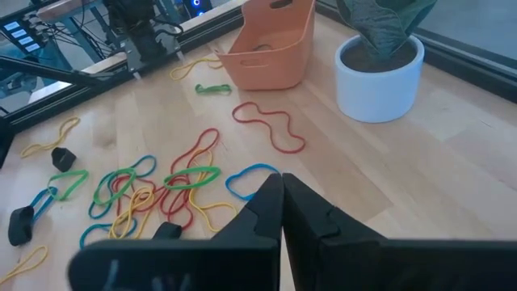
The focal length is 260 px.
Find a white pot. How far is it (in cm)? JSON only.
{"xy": [376, 94], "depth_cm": 30.6}
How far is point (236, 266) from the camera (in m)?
0.034
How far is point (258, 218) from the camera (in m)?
0.067
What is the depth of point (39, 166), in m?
0.468
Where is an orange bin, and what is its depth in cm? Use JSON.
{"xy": [266, 57], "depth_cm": 37.3}
